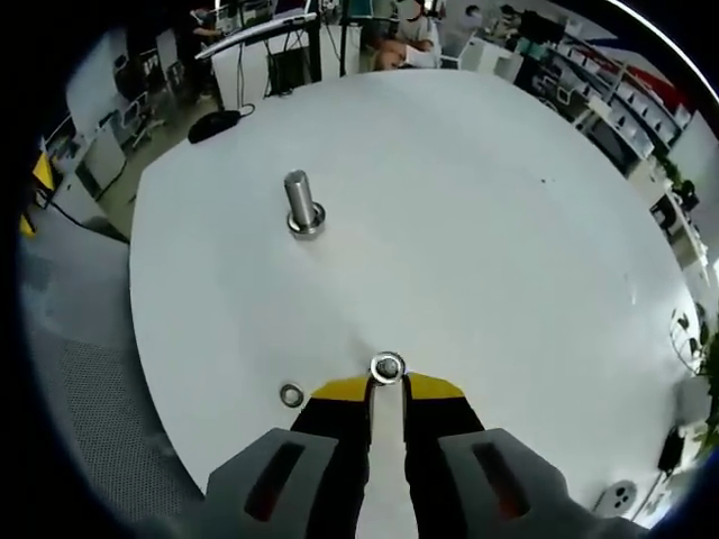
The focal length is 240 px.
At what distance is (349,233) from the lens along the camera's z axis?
0.22 meters

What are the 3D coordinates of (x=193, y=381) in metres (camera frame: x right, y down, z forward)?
(-0.160, 0.097, 0.144)

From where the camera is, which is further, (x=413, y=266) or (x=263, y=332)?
(x=413, y=266)

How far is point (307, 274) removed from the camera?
0.20 metres

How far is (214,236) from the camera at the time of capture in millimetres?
208

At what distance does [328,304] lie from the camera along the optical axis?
7.34 inches

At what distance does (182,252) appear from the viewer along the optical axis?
0.648 feet

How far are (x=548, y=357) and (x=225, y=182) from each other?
416 mm

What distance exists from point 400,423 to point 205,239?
0.26 metres

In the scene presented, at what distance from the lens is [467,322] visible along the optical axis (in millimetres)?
187

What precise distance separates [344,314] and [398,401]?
0.260 feet

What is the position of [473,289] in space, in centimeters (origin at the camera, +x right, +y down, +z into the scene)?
(8.7, 1.7, 20.2)

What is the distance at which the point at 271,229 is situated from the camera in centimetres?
21.5

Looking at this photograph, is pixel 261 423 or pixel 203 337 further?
pixel 203 337

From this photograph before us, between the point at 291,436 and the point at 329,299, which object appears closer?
the point at 291,436

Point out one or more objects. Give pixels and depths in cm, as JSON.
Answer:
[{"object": "table", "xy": [472, 225], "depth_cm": 23.4}]

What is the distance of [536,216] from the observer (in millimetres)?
254

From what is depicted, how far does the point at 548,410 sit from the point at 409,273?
0.636 feet
